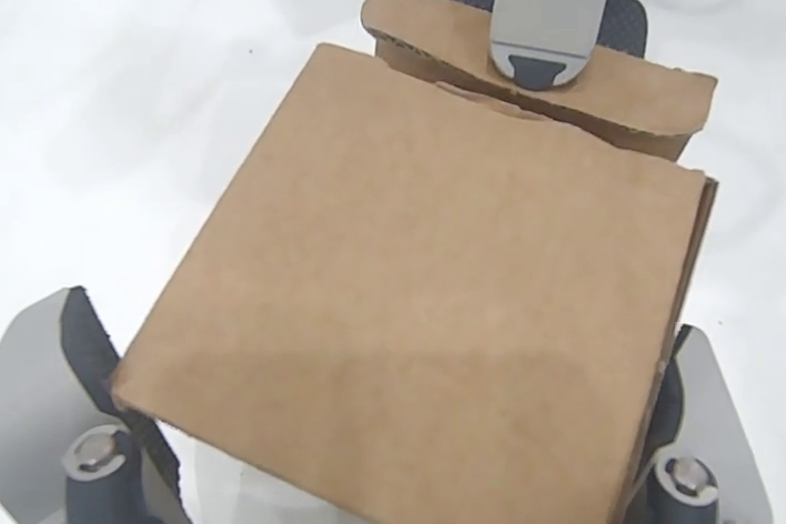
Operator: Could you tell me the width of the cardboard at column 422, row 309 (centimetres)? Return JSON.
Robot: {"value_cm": 8.5}
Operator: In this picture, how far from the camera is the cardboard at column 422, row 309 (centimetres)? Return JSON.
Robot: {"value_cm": 9.0}
